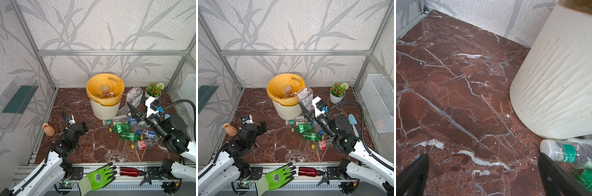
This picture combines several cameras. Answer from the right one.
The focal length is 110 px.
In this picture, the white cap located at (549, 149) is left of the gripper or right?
Right!
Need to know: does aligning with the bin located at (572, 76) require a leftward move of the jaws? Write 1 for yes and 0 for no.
0
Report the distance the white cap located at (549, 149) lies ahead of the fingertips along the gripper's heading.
10.3 centimetres ahead.
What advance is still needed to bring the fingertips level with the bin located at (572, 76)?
Approx. 9.2 centimetres.
